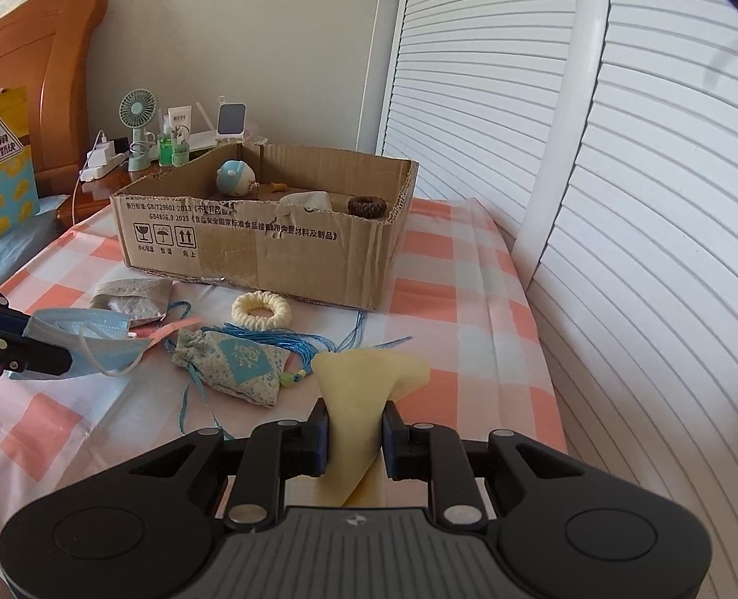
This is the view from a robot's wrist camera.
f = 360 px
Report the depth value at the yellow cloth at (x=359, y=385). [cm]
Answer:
14.1cm.
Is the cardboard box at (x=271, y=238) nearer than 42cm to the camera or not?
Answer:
Yes.
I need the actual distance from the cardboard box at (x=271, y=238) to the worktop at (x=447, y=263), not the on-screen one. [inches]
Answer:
7.5in.
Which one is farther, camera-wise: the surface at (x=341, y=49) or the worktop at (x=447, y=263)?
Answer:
The surface at (x=341, y=49).
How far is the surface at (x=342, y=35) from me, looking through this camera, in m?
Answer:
0.859m.
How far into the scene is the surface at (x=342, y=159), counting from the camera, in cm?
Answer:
46.0cm.
